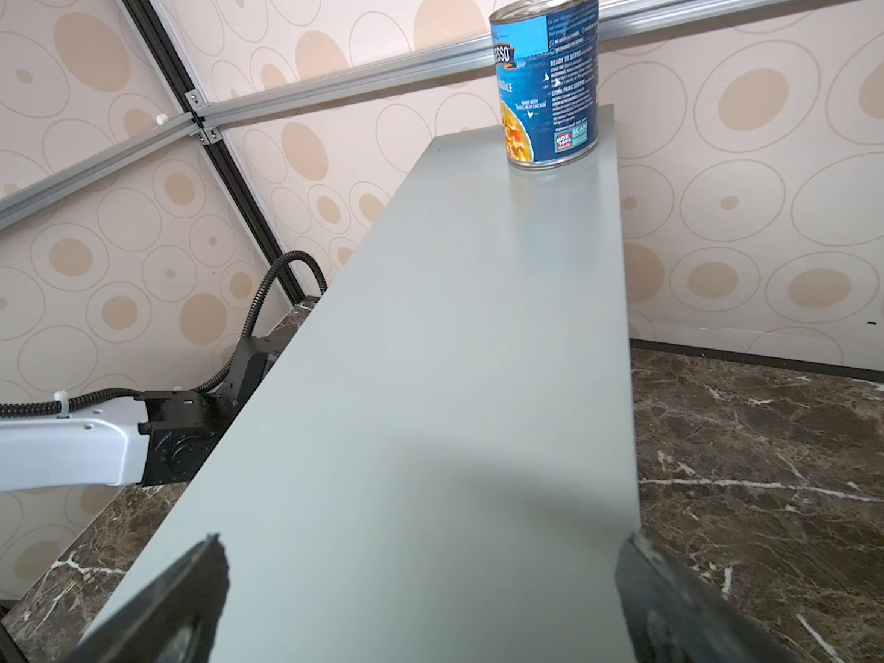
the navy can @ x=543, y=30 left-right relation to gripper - right
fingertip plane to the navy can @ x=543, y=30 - 12 in
